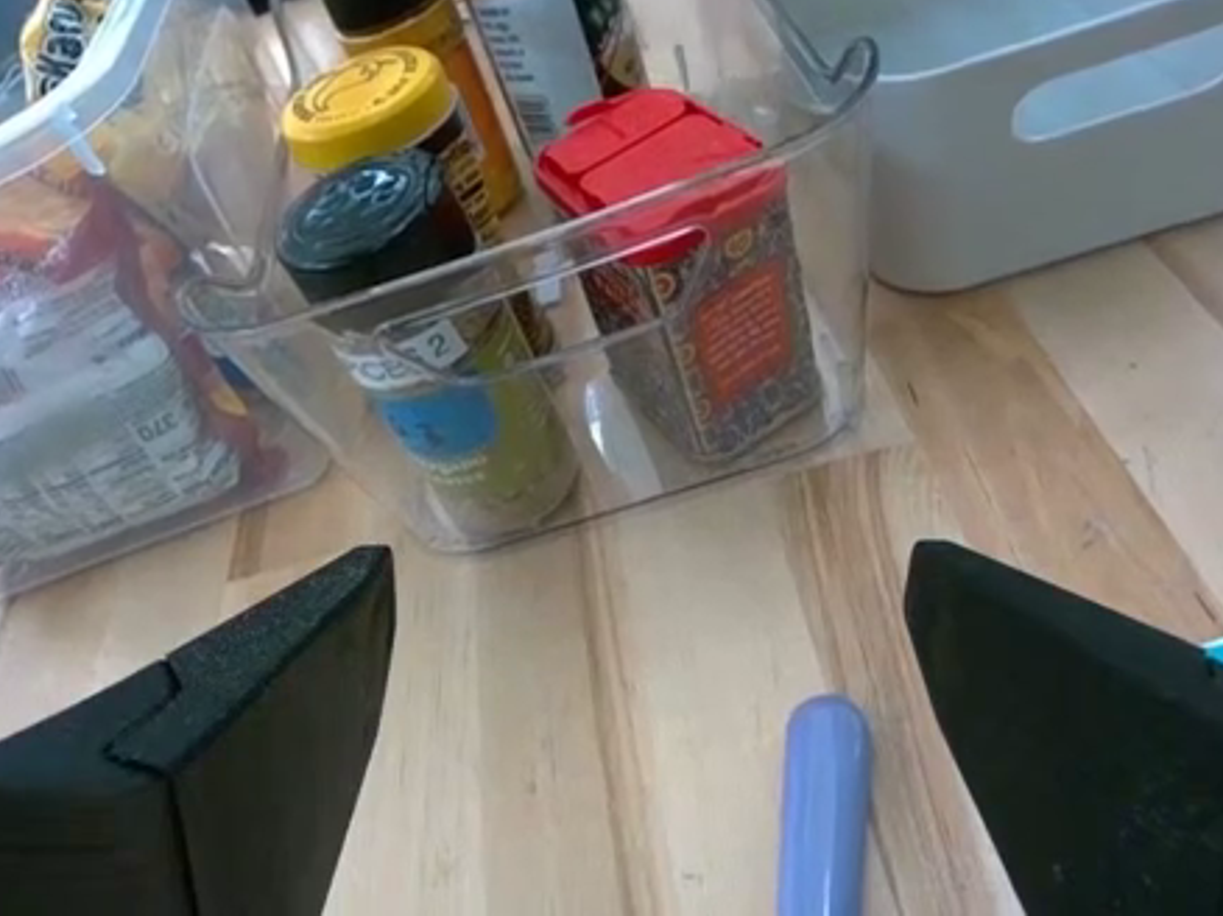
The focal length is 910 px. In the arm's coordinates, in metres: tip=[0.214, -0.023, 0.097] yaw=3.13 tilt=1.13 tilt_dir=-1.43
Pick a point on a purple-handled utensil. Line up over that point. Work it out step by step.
Purple-handled utensil: at (825, 800)
Spot straight below the gripper: (778, 862)
Error right in the picture ≈ 0.012 m
Error up in the picture ≈ 0.010 m
Picture right, in the arm's axes = (cos(yaw), sin(yaw)) = (cos(3.13), sin(3.13)) = (-1.000, 0.012)
Picture up, in the arm's axes = (-sin(yaw), cos(yaw)) = (-0.012, -1.000)
Move = error right × picture right + error up × picture up = 0.012 × (-1.000, 0.012) + 0.010 × (-0.012, -1.000) = (-0.012, -0.010) m
New position = tip + move = (0.214, -0.023) + (-0.012, -0.010) = (0.202, -0.033) m
Length of the move = √((-0.012)² + (-0.010)²) = 0.016 m
Lined up before the move (within 0.02 m)? 0.016 < 0.02, so yes
